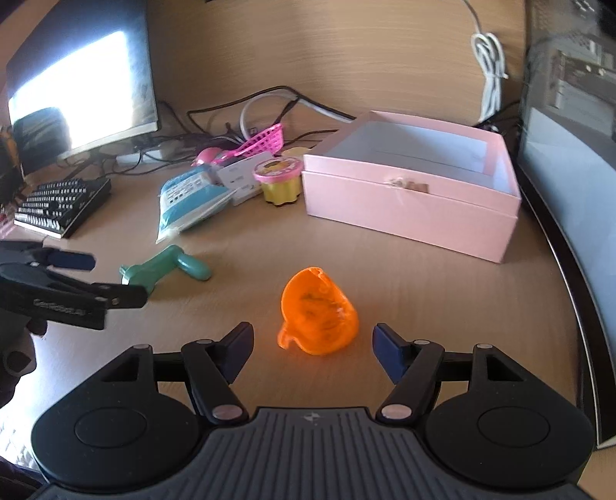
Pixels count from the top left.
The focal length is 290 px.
- pixel (189,67) camera depth: 414 mm
- pixel (291,176) depth from viewpoint: 286 mm
- pixel (208,360) vs pixel (405,403) nearer: pixel (405,403)
- pixel (381,162) distance to camera: 367 mm
- depth to pixel (481,309): 190 mm
